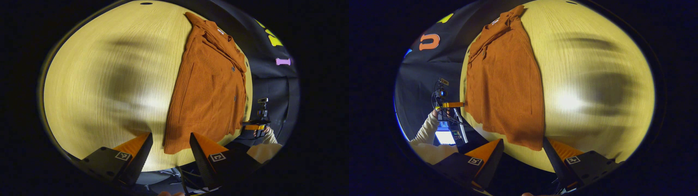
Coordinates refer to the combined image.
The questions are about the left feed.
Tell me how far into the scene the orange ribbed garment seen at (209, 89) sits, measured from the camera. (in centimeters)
19.3 centimeters.
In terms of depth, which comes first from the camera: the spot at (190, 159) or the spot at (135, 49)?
The spot at (135, 49).
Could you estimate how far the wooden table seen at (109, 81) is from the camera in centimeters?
10.0 centimeters.
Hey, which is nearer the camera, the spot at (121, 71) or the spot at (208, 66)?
The spot at (121, 71).
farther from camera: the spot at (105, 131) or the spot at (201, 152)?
The spot at (105, 131).
